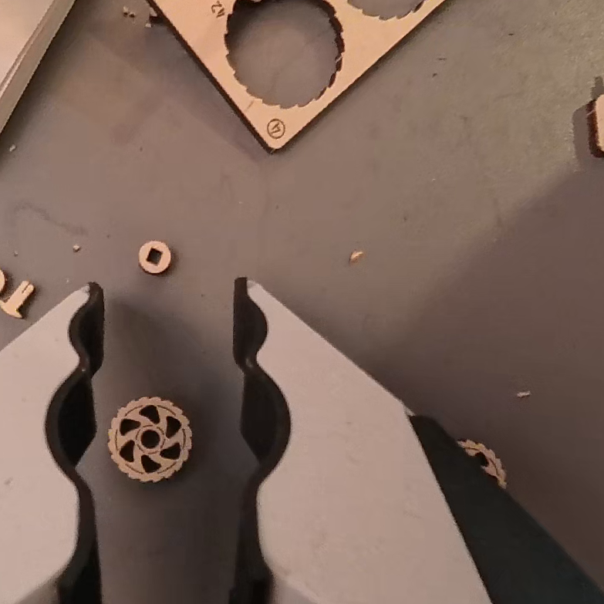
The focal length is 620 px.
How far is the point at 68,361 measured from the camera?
9.8cm

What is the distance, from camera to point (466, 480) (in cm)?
8.7

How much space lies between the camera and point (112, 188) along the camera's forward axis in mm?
159

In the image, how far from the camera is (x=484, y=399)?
0.596 feet

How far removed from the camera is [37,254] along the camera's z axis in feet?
0.496

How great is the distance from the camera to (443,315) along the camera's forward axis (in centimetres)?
18.1

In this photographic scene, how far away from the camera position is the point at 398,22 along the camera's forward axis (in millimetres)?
182

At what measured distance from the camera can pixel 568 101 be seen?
19.8cm

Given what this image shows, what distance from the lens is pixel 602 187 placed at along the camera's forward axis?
0.198m
